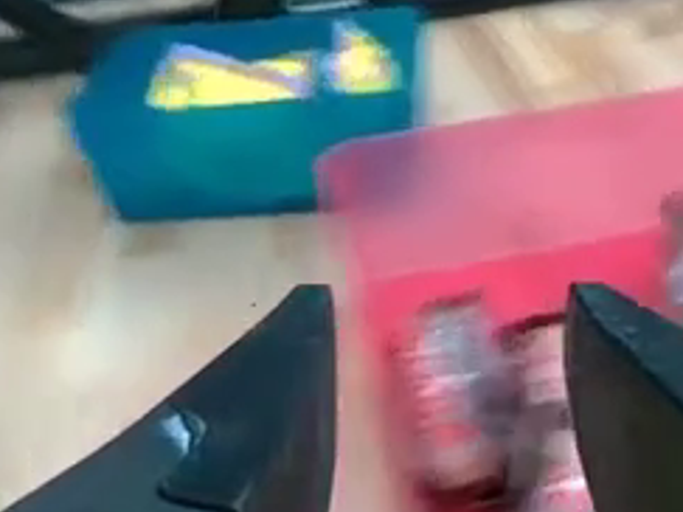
1. quick q: the spot at pixel <406, 369> farther from cam than the spot at pixel <316, 476>? Return JSON.
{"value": true}
2. What's the distance from my viewpoint to the spot at pixel <400, 46>, in centimetres? Return JSON.
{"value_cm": 52.2}
3. The spot at pixel <571, 372>: more than 20 centimeters from the lens or not? Return JSON.
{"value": false}
4. So how far away from us is the spot at pixel <673, 285> in this picture, in centimetres? Return JSON.
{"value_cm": 36.3}
5. depth of the spot at pixel <453, 378>
[centimetres] Return JSON.
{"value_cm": 31.9}
6. Give me the range from the camera to the spot at pixel <611, 361>. [centimetres] Return JSON.
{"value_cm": 9.3}
7. How far does the spot at pixel <406, 369> sit from the spot at pixel <316, 476>, in centimetres? Return JSON.
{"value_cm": 25.1}
